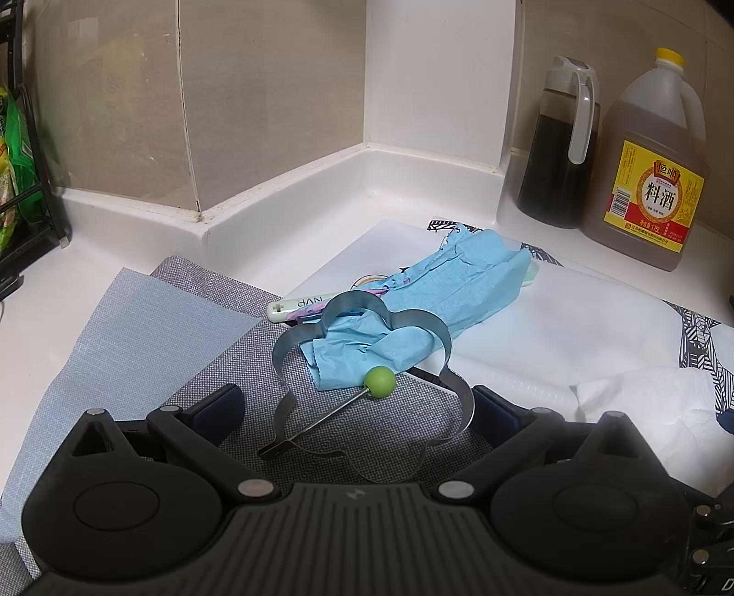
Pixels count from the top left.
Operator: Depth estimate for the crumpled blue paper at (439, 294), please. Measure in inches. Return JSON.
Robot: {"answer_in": 6.9}
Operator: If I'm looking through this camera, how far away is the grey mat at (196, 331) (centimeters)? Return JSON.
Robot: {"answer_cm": 17.8}
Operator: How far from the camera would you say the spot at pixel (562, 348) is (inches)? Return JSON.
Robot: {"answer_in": 7.1}
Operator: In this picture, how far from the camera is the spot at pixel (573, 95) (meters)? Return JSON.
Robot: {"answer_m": 0.249}
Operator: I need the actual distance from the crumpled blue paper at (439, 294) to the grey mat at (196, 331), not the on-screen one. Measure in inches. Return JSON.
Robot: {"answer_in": 5.3}
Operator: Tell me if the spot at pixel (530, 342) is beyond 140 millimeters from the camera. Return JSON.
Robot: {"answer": true}
